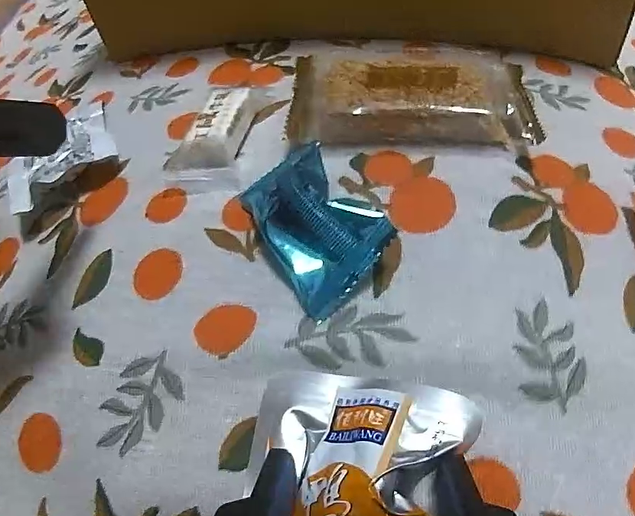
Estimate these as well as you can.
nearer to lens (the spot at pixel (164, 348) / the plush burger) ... Not visible
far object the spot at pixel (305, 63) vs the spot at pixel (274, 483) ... spot at pixel (305, 63)
